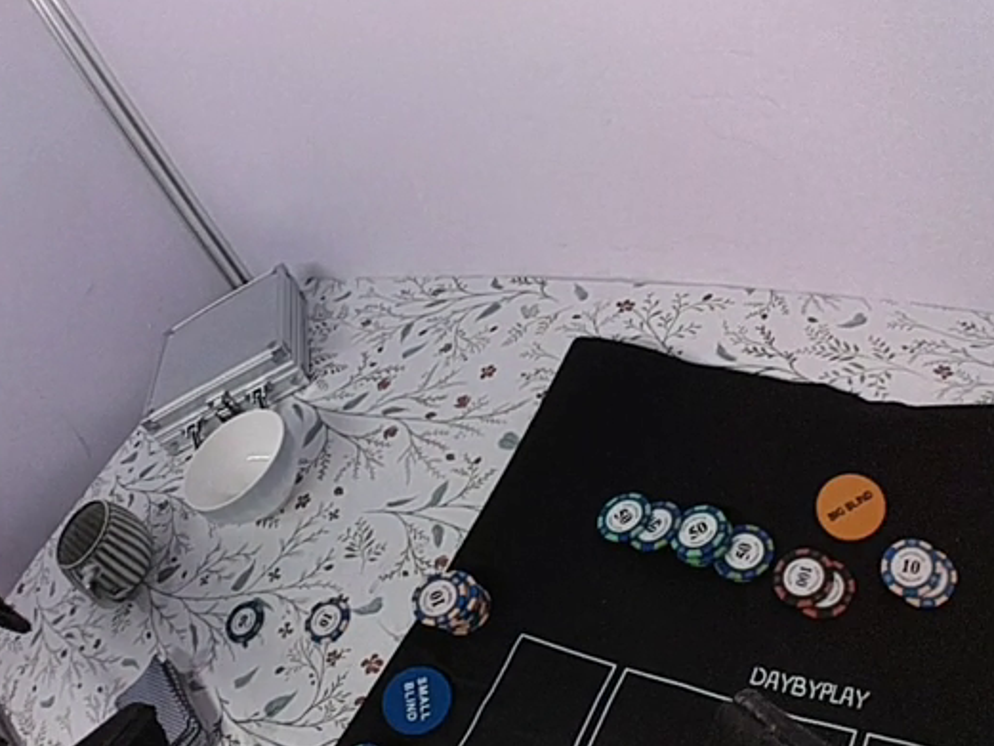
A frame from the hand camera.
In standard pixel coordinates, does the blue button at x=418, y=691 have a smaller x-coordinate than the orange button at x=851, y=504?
yes
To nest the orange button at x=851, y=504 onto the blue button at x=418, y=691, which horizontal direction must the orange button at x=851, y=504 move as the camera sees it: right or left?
left
